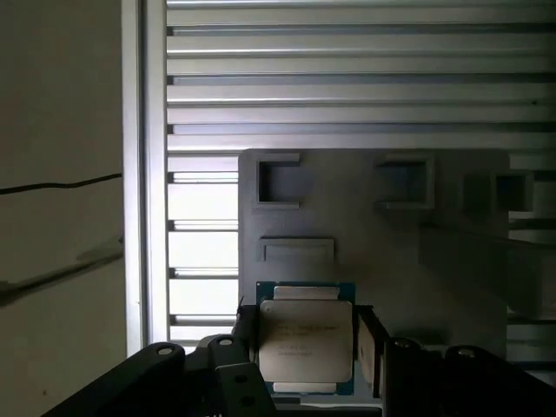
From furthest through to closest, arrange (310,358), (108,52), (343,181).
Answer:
(108,52)
(343,181)
(310,358)

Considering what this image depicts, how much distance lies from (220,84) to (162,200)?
0.106m

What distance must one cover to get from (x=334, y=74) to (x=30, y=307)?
1.291 meters

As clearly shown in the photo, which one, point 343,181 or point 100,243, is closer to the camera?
point 343,181

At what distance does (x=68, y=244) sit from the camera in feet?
3.658

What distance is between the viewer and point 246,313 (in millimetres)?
149

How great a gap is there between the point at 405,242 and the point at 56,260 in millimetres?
1191

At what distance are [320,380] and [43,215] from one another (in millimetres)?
1241

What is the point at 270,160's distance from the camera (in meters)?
0.238

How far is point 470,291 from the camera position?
0.908 feet

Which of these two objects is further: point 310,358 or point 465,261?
point 465,261

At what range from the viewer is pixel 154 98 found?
28.0 cm

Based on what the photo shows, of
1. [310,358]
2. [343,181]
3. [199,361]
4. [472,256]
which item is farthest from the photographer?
[343,181]

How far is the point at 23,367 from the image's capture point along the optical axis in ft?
3.767

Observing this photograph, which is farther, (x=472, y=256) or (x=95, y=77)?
(x=95, y=77)

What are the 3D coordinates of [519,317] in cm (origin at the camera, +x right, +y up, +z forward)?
(20.0, -8.7, 28.2)

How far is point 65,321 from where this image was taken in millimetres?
1129

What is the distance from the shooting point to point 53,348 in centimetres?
113.8

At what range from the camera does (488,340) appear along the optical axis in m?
0.279

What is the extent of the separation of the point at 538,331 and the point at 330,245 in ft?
0.629

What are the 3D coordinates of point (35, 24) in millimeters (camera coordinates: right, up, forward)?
(-784, 605, 1094)

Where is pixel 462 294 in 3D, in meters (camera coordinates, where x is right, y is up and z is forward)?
(0.149, -0.066, 0.277)

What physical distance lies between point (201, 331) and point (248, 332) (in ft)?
0.569
